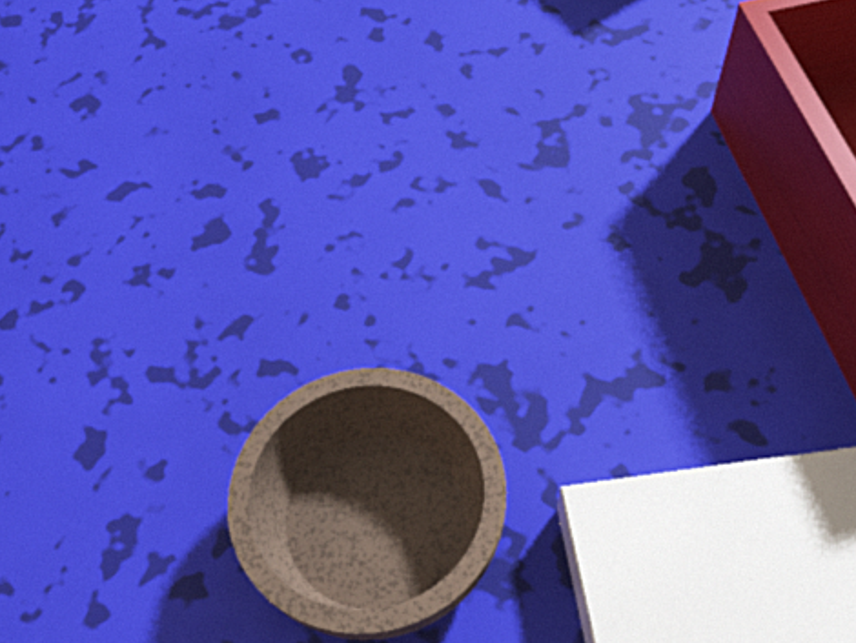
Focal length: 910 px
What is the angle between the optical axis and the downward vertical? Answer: 32 deg
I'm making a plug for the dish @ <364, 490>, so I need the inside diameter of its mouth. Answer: 5 centimetres
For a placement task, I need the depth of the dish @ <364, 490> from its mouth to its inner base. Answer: 2 centimetres
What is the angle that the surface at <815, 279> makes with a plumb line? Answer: 0 deg
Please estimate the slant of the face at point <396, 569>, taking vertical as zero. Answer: 90 deg
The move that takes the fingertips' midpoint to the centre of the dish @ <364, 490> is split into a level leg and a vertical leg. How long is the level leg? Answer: 6 centimetres
